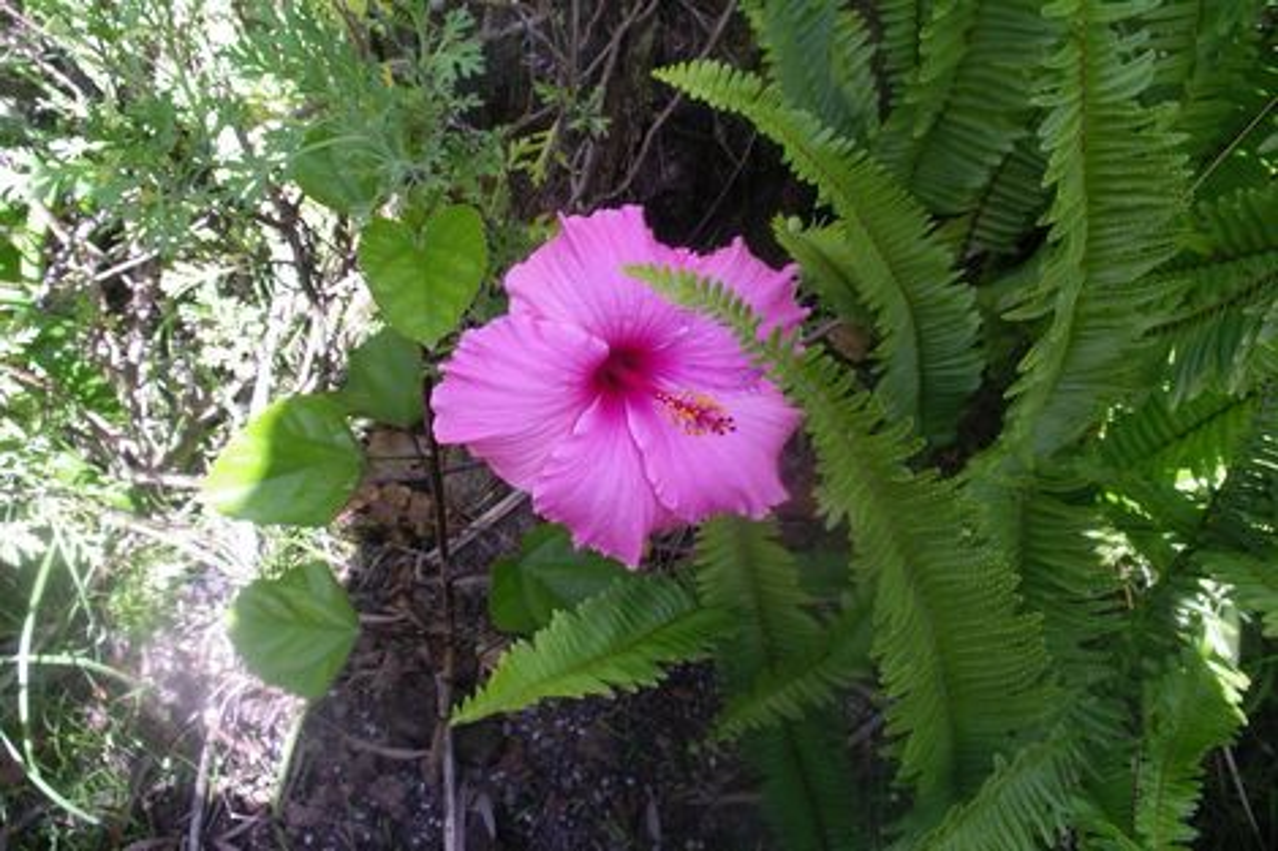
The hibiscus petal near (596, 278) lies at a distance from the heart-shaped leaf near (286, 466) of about 16.0 cm.
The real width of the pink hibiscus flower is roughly 12.8 cm.
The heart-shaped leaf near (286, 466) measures 4.9 cm across.
